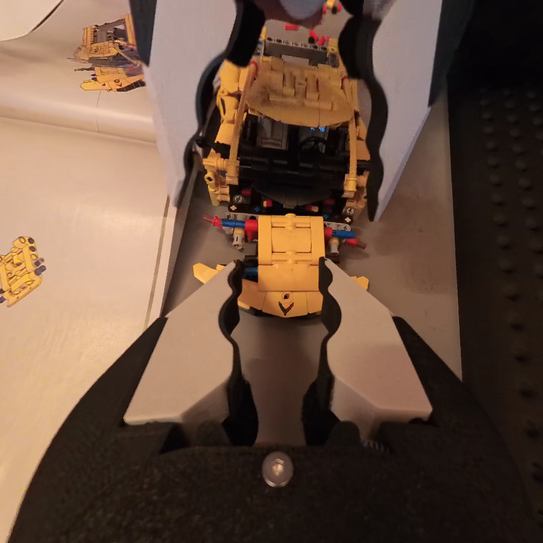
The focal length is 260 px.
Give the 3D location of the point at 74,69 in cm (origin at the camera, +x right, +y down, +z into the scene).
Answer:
(-15.3, -15.6, 22.2)

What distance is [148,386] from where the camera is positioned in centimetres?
6.9

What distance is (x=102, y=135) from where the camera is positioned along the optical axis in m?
0.202

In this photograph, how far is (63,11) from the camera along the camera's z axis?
0.988ft

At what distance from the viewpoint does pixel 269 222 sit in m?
0.163

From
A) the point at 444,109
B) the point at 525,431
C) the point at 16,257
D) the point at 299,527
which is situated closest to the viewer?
the point at 299,527

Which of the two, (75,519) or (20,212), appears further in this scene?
(20,212)

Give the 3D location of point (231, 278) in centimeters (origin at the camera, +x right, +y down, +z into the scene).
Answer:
(-1.7, 0.4, 11.7)

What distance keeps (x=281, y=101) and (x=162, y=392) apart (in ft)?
0.574

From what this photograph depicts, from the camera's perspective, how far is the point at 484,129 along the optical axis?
0.827ft

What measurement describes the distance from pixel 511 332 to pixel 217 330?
7.74 inches

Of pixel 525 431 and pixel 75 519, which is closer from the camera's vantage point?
pixel 75 519

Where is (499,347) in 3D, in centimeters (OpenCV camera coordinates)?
(15.0, 5.1, 16.3)

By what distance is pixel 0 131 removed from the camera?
0.625 ft

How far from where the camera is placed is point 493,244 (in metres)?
0.197

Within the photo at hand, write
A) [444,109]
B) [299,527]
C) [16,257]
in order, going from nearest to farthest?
[299,527]
[16,257]
[444,109]

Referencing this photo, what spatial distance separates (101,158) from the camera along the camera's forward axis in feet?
0.618

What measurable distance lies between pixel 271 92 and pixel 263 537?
0.203m

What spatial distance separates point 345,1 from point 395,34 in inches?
1.68

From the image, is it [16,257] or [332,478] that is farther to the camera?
[16,257]

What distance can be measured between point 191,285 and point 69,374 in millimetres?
83

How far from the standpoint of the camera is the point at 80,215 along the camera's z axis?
6.98 inches

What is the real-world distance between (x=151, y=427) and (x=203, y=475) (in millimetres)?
20
